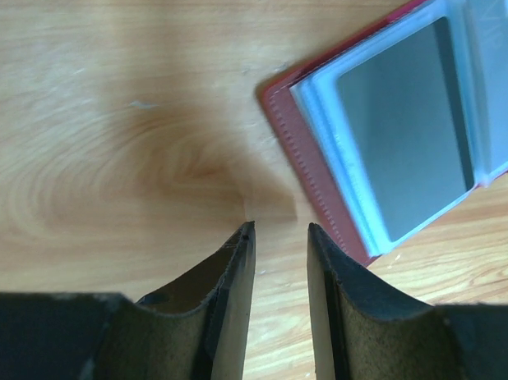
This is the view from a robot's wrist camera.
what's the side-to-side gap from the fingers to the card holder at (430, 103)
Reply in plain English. Best guess: 6.3 cm to the right.
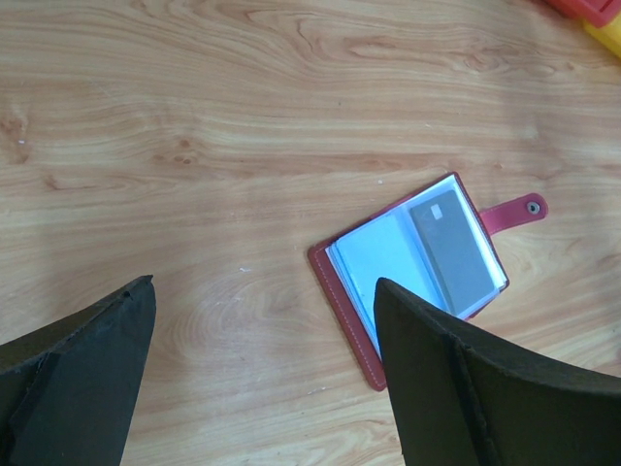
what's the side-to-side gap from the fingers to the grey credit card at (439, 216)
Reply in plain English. Best guess: 13.0 cm to the right.
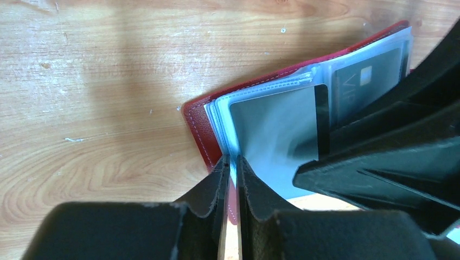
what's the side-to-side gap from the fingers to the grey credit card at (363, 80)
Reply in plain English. Best guess: 8.3 cm to the right.
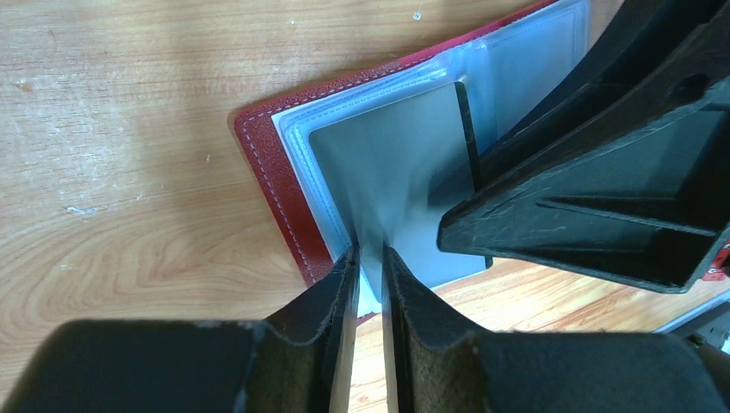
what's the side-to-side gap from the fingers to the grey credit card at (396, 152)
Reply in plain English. Best guess: 1.1 cm to the right.
